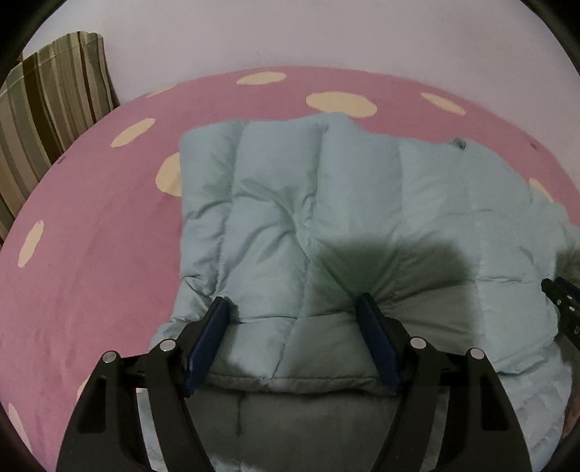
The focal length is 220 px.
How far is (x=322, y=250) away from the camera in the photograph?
0.368 feet

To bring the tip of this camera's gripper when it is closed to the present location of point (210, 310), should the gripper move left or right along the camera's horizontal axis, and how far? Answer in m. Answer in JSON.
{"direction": "left", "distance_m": 0.038}

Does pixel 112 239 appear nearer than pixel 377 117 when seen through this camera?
Yes

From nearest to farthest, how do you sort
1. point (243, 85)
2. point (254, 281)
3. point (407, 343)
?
point (407, 343) < point (254, 281) < point (243, 85)

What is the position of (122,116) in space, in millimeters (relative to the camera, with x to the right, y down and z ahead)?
(-453, -339, 385)

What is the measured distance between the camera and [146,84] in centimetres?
47.5

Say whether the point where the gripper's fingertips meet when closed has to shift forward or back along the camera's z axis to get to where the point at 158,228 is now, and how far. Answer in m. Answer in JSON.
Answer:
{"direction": "forward", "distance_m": 0.025}

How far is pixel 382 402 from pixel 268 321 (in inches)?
2.62

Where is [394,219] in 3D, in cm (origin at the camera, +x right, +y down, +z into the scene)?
(5.8, -1.4, 11.8)

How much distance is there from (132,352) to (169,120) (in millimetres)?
348

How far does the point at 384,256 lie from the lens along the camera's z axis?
0.11m

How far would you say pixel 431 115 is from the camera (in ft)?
0.88

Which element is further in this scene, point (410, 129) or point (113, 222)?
point (410, 129)

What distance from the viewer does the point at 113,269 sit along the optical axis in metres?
0.14

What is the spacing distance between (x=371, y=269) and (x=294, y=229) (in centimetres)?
4.6

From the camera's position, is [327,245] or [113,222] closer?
[327,245]

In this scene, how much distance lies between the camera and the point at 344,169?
12.8cm

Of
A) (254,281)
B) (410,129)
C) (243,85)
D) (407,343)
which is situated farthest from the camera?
(243,85)

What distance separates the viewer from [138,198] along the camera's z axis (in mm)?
179

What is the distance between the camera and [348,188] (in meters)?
0.12

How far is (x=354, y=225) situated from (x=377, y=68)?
54.6 centimetres

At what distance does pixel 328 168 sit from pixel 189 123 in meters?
0.25

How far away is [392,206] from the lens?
4.78 inches

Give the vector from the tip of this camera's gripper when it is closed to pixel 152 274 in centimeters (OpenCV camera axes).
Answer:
(-9.8, -1.4, 0.3)

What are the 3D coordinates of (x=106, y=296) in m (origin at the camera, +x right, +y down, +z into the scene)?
(-0.142, 0.040, 0.122)

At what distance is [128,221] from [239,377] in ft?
0.56

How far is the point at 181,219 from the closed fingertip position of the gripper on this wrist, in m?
0.11
